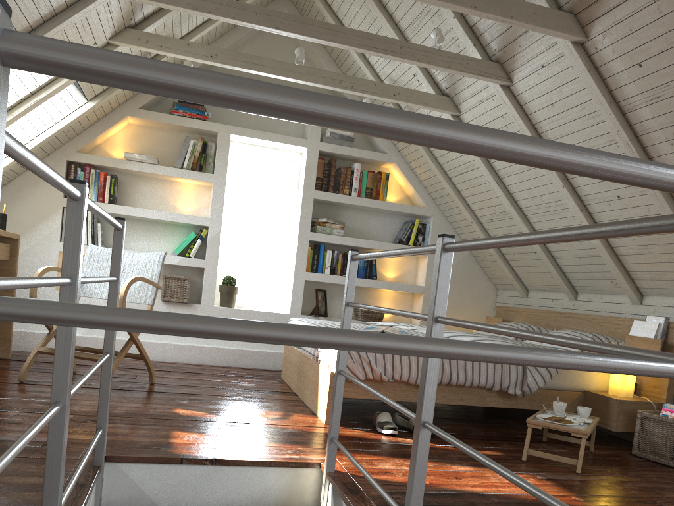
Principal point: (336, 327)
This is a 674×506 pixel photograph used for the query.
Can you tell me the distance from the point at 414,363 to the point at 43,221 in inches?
115

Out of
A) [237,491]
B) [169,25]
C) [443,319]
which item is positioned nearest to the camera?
[443,319]

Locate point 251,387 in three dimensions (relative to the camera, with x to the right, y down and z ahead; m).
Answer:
(-0.55, 0.38, 3.71)

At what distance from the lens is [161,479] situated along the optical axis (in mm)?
2109

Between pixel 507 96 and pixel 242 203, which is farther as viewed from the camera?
pixel 242 203

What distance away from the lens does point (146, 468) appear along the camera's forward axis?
2.09 m

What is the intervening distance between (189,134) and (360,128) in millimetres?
4485

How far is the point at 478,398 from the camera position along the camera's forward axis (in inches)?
123

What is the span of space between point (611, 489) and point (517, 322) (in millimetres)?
2043

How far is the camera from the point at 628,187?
2950 millimetres

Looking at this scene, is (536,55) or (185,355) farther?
(185,355)

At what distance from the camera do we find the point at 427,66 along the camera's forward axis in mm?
3001

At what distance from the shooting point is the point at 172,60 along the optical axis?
409 cm

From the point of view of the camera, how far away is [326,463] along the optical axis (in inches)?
84.4

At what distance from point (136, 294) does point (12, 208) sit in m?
1.46

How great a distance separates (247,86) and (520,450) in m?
2.71

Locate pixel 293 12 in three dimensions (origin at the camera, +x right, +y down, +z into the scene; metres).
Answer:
(-0.34, -2.43, 4.46)

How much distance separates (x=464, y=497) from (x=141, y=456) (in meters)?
1.16

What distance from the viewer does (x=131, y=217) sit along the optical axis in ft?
14.6

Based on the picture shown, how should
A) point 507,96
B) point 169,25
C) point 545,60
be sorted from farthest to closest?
point 169,25, point 507,96, point 545,60

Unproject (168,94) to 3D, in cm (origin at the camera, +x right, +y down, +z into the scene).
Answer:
(-12, -16, 40)

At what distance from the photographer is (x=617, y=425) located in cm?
306

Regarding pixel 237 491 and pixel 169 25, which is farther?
pixel 169 25
